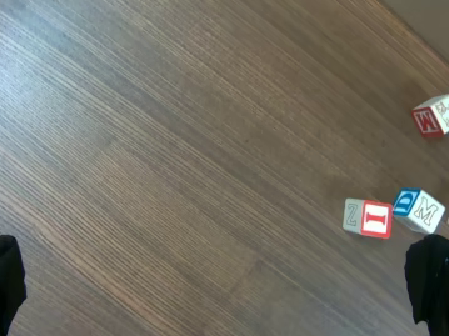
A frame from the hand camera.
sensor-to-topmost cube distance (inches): 15.2
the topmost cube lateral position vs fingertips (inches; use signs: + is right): 8.1
